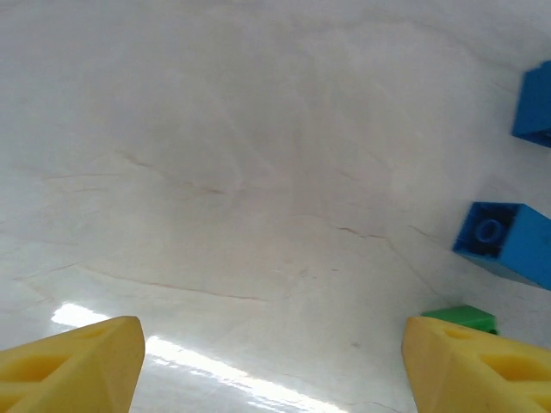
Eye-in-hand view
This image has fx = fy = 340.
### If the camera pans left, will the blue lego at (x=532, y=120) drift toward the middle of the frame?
No.

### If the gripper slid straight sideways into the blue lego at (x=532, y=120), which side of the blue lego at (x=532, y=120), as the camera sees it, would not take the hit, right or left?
Right.

